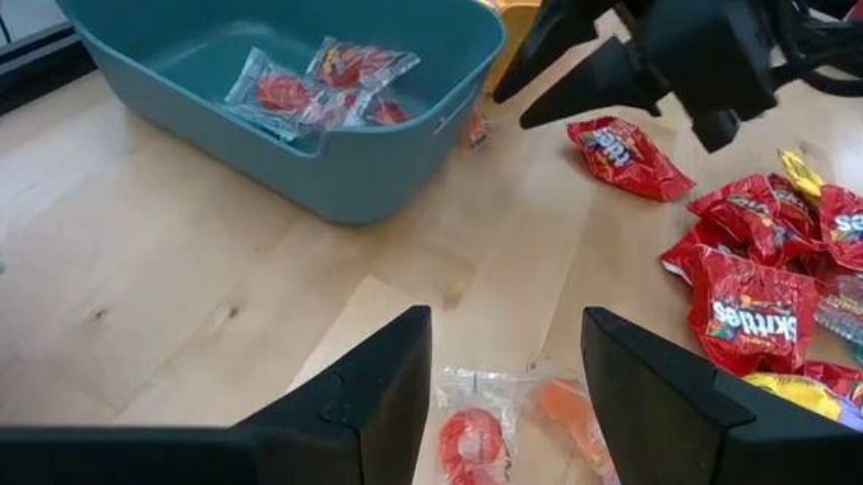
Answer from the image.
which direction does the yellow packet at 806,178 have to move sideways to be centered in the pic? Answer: left
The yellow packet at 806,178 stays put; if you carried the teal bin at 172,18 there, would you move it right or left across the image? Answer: right
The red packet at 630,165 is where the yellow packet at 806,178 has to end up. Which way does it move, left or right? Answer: left
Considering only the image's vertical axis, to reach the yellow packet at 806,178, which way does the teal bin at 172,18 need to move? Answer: down
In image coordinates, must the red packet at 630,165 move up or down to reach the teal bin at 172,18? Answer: up
